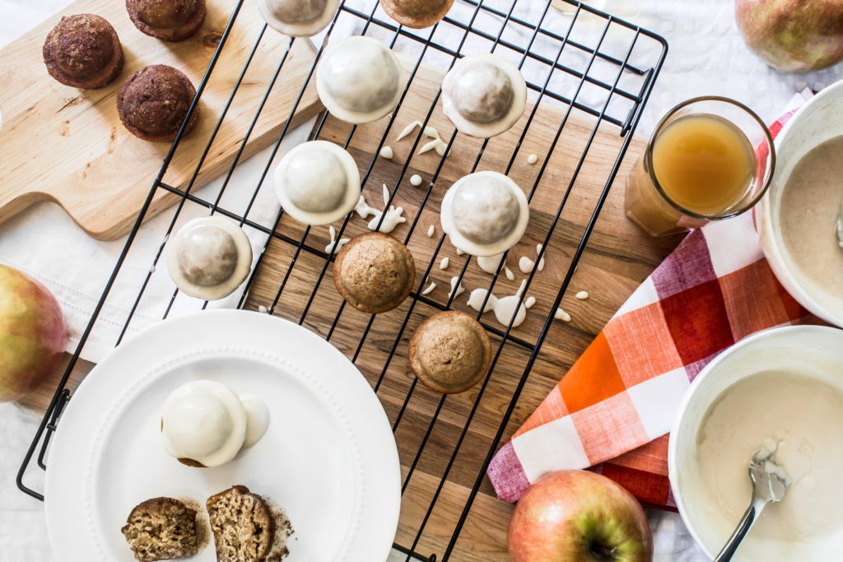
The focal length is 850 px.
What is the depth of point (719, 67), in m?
0.534
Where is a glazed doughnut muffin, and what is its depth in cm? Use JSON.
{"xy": [484, 95], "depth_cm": 45.1}
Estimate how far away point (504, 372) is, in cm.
50.8
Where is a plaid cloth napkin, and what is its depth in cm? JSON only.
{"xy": [652, 361], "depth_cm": 49.6}
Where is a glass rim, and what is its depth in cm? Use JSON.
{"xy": [677, 205], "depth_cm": 45.8}
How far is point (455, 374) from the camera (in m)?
0.459
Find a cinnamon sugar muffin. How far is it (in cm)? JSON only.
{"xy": [450, 352], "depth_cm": 45.7}
